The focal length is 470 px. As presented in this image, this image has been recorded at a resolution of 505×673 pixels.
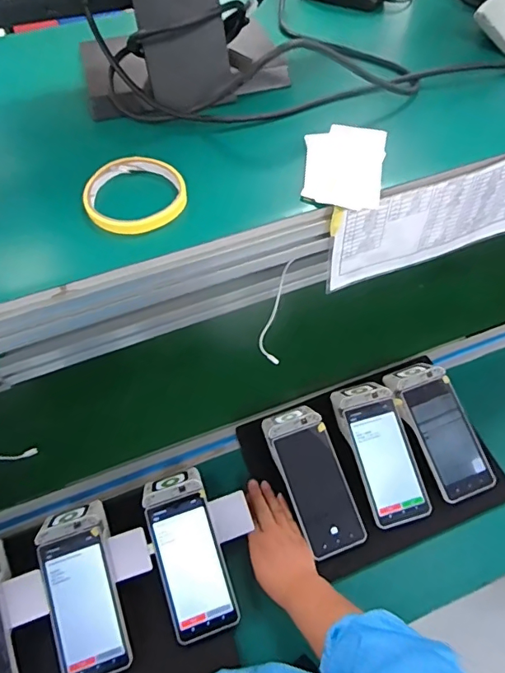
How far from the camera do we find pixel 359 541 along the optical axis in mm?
641

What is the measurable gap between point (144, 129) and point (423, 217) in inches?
11.58

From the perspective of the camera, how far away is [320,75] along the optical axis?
0.507m

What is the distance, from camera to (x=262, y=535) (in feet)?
2.045

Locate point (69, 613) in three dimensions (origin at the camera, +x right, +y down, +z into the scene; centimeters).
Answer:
(-23.0, 34.8, 58.5)

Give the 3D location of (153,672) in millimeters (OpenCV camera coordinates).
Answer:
(-122, 416, 573)

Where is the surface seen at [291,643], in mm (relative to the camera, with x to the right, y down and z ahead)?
(48, 377, 568)

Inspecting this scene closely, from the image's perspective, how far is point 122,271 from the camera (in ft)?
1.276

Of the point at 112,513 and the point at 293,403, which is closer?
the point at 112,513

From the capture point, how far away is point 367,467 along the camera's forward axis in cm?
67.0

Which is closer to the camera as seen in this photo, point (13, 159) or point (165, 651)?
point (13, 159)

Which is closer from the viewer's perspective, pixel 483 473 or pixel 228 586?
pixel 228 586

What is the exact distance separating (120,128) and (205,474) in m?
0.478

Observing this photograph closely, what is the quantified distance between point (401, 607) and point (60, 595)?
44.8cm

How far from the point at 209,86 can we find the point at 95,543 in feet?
1.843

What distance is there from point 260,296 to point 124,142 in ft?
0.836

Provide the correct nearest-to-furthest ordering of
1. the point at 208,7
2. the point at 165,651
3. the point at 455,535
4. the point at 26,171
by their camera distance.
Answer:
the point at 208,7 → the point at 26,171 → the point at 165,651 → the point at 455,535

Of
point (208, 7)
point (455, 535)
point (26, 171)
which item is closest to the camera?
point (208, 7)

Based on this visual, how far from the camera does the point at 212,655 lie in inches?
22.97

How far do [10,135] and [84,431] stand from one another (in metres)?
0.448

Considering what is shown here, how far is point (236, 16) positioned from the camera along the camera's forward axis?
0.499 meters

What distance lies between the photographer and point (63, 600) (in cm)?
58.7

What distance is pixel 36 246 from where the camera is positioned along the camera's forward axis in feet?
1.610
